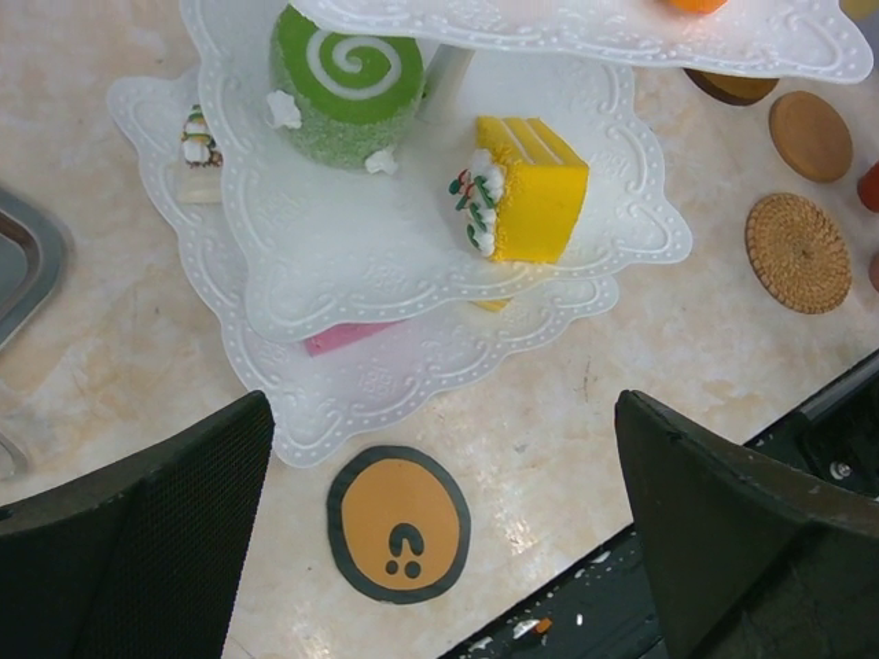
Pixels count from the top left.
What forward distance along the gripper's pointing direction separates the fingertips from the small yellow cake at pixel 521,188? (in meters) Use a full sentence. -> Only counting the approach direction, the small yellow cake at pixel 521,188 is forward of the fingertip plane by 0.098 m.
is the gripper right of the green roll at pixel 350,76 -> Yes.
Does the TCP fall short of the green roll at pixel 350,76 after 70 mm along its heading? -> Yes.
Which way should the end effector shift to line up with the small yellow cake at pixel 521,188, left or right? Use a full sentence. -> Compared with the jaws, the small yellow cake at pixel 521,188 is off to the right.
